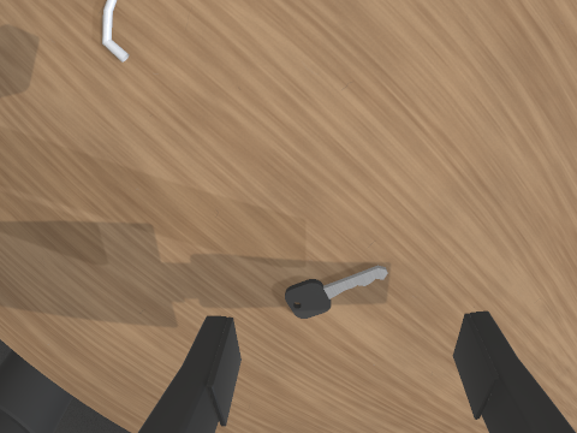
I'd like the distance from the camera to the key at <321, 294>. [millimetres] 170 millimeters
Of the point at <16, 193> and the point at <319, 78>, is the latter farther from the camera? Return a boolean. False
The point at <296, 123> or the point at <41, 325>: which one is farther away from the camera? The point at <41, 325>
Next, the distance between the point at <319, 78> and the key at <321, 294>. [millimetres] 96 millimeters
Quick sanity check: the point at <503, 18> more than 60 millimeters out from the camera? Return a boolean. True
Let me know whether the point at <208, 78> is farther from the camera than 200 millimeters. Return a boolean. False
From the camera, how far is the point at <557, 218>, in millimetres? 148 millimeters
